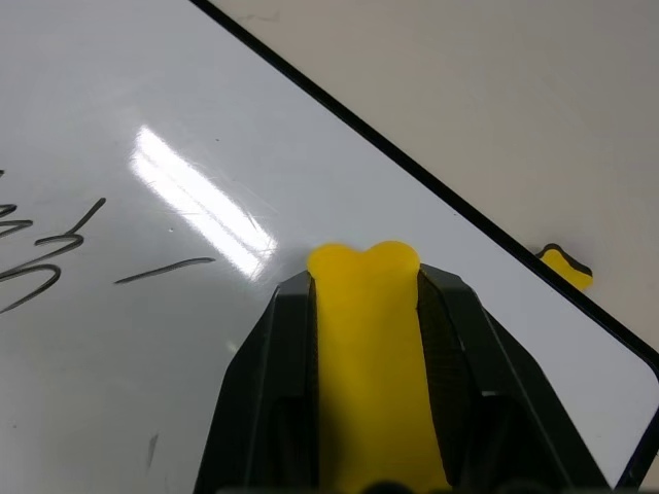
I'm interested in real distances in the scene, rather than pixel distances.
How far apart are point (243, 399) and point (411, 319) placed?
4.6 centimetres

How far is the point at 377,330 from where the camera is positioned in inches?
3.65

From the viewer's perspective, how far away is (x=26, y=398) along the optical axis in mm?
101

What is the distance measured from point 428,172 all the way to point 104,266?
0.337 feet

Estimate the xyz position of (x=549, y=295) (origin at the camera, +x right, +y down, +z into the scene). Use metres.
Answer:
(0.069, 0.015, 0.124)

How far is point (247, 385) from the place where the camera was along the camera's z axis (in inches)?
2.55

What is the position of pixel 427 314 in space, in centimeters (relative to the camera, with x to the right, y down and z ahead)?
(2.2, 1.5, 8.7)

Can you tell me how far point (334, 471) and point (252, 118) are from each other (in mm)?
102

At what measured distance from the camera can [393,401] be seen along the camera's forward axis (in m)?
0.09

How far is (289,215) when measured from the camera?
4.86 inches

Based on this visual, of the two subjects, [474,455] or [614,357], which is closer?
[474,455]

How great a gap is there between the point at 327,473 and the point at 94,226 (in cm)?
9.2

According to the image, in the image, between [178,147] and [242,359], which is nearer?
[242,359]

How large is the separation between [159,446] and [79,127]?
0.10m

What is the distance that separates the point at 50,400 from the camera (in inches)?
3.98

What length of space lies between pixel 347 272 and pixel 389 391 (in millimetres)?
29

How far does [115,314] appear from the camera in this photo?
110 millimetres

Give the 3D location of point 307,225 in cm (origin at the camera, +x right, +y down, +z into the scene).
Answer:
(-0.5, -0.6, 12.3)

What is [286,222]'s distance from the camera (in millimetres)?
123

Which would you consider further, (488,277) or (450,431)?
(488,277)

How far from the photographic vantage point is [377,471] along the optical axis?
0.08m
